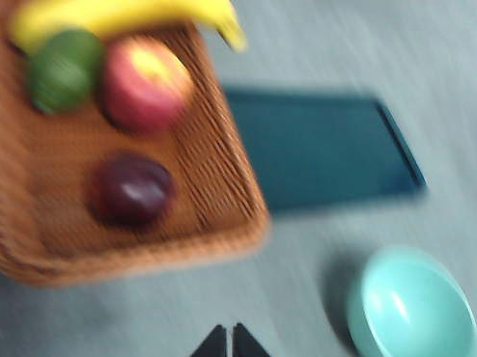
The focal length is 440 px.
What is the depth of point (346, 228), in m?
0.462
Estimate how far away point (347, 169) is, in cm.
49.7
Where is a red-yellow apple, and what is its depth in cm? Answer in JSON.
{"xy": [147, 84], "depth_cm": 34.2}
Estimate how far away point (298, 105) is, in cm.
51.3
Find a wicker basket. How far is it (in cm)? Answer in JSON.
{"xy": [233, 184], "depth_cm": 36.2}
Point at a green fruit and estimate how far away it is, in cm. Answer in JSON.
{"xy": [65, 70], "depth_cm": 33.9}
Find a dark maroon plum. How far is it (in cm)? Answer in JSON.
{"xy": [133, 191], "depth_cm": 31.0}
